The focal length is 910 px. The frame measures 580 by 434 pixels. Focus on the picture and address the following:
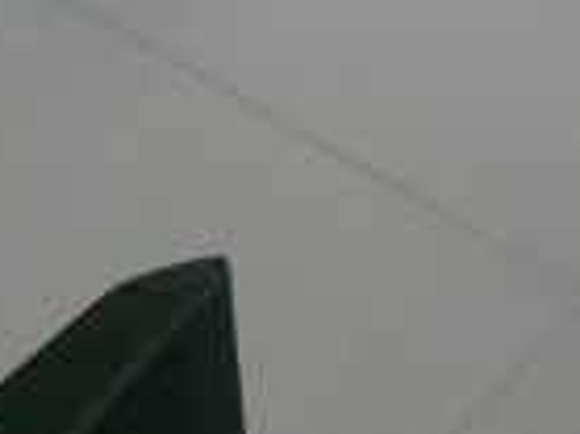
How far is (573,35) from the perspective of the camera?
24.6 centimetres

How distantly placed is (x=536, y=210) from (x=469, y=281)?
2.6cm

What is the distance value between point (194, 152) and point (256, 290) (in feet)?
0.172

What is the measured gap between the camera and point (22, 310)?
21.3 centimetres

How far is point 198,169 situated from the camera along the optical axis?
0.774 feet

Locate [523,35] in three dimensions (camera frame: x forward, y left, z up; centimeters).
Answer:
(25.1, -6.5, 5.1)

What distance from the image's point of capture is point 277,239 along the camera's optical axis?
0.694ft

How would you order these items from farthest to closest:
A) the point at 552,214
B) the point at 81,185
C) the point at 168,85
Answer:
the point at 168,85 → the point at 81,185 → the point at 552,214

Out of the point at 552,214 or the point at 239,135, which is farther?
the point at 239,135

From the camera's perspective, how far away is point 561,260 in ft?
0.618

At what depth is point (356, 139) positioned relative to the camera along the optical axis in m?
0.232

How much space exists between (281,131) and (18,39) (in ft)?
0.318

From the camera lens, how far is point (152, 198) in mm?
232

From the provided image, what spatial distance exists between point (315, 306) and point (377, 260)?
1.8 centimetres

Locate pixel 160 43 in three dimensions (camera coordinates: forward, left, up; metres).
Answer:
(0.280, 0.035, 0.049)

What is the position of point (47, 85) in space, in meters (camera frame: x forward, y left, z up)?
(0.274, 0.063, 0.036)

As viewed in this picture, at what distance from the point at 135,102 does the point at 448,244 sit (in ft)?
0.338

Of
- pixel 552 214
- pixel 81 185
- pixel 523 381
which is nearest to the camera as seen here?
pixel 523 381

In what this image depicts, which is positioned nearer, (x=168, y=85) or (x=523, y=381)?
(x=523, y=381)

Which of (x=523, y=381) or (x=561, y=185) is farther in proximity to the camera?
(x=561, y=185)

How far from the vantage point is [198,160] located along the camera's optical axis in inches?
9.37

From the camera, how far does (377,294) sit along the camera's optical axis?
0.193 meters

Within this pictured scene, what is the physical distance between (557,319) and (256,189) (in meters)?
0.082
